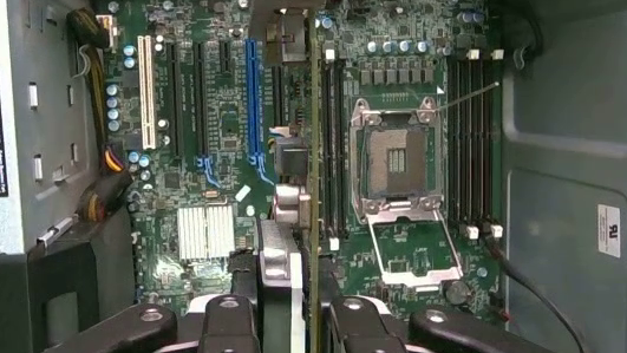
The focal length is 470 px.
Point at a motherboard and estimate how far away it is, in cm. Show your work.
Location: (201, 108)
Edge pixels: (114, 146), (499, 135)
Apparent size = √((499 − 114)² + (146 − 135)²) = 385 px
True size ≈ 31.1 cm
Depth = focal length × true size ÷ apparent size = 470 × 31.1 ÷ 385 = 38.0 cm
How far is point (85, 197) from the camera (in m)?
0.30
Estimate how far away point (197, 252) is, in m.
0.37
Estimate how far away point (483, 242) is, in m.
0.38
